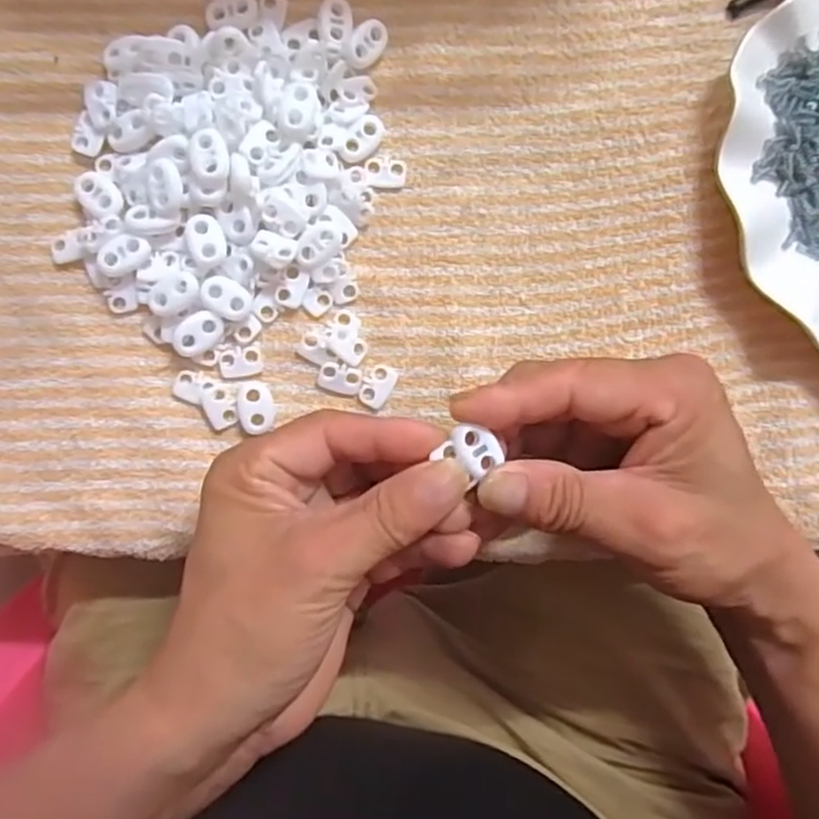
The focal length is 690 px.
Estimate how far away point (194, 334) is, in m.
0.29
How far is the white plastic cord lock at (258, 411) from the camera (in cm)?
29.4
